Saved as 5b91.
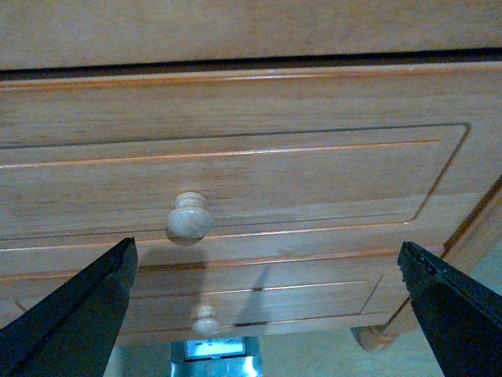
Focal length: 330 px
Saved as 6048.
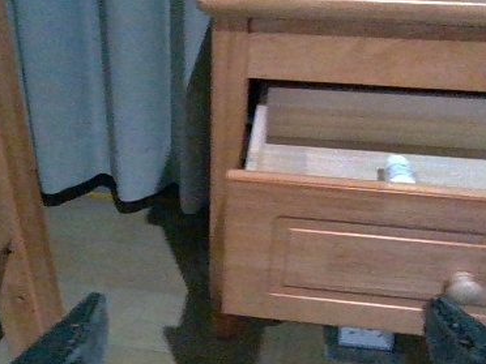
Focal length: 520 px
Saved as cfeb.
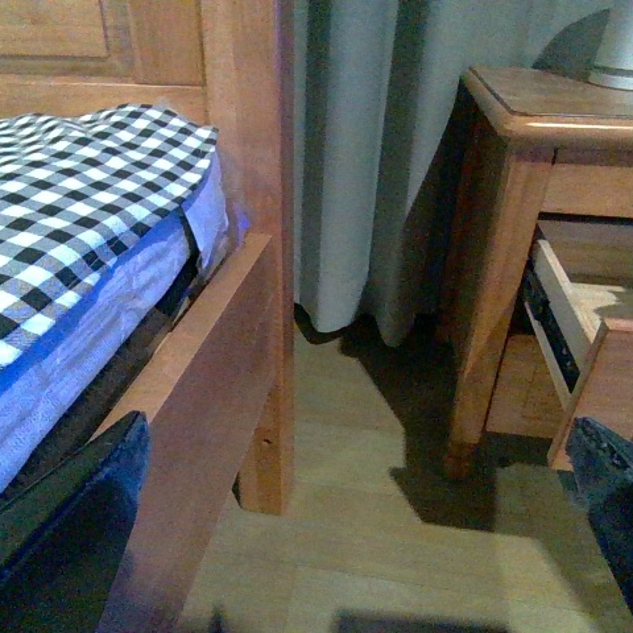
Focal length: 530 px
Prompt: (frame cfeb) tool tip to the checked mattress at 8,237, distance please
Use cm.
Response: Approximately 20.4cm.

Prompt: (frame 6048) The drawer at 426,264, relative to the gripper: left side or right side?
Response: Confirmed: right.

